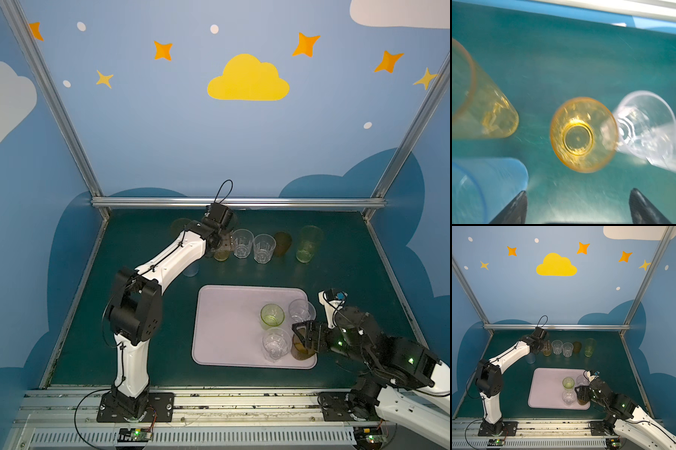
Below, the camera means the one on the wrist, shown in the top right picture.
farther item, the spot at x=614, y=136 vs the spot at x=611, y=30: spot at x=611, y=30
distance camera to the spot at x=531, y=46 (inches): 11
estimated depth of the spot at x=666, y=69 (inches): 11
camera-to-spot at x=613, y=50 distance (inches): 11
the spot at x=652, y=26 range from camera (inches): 11
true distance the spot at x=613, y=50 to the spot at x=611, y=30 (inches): 2
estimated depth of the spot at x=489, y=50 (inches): 11
